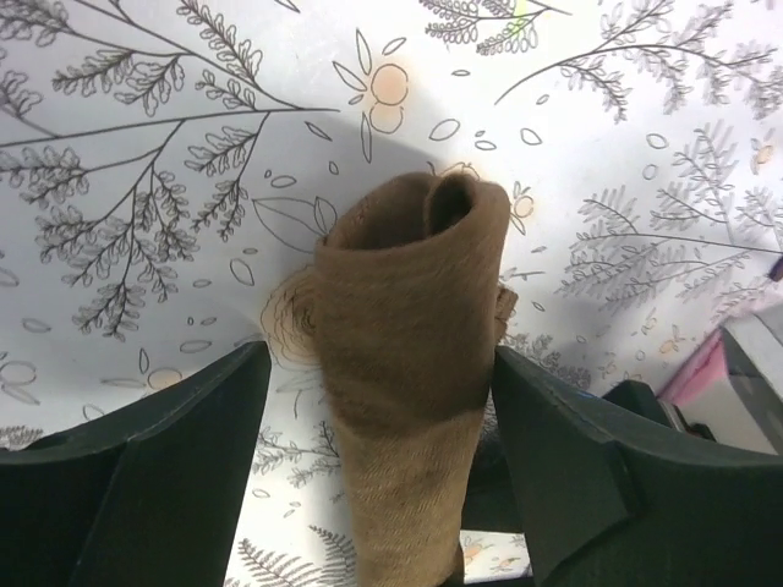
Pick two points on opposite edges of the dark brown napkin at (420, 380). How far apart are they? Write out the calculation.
True span ≈ 5.0 cm
Edge pixels: (324, 380), (489, 380)
Apparent span = 489 - 324 = 165 px
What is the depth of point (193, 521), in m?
0.095
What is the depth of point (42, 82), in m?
0.099
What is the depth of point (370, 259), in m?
0.120
